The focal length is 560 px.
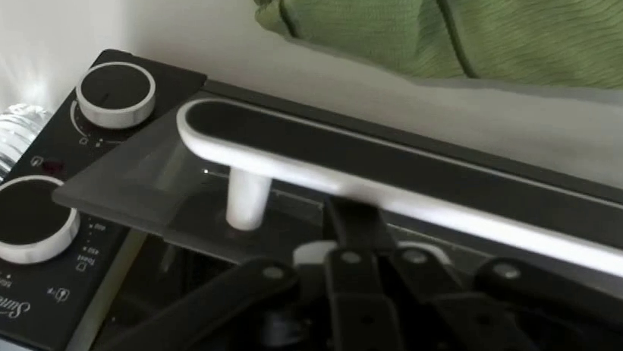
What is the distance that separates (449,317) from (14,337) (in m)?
0.200

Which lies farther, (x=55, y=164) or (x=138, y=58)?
(x=138, y=58)

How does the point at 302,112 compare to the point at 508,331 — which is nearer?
the point at 508,331

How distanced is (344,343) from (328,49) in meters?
0.264

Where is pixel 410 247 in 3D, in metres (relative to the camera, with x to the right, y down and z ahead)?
(0.023, 0.017, 0.134)

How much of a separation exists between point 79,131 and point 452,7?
0.683ft

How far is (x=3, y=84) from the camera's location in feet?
1.360

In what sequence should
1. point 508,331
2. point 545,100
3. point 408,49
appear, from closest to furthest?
1. point 508,331
2. point 408,49
3. point 545,100

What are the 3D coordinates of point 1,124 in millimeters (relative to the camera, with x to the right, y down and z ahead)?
(-233, -38, 396)

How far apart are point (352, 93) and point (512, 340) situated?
0.269 metres

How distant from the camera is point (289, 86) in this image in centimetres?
35.9

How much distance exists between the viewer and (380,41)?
297mm

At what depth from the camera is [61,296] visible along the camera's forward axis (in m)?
0.239

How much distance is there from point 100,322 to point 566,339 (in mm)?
192

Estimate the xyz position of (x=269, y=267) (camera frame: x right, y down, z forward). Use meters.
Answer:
(-0.009, 0.020, 0.120)

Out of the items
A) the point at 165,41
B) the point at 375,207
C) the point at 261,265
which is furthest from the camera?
the point at 165,41

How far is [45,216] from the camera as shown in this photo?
243 mm

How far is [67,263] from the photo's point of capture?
0.248 meters

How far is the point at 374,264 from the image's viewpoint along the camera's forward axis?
12.6 centimetres

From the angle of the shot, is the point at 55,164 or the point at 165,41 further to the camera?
the point at 165,41

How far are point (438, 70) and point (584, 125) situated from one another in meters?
0.093

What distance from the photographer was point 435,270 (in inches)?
4.95

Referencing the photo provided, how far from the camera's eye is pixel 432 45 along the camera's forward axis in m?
0.305
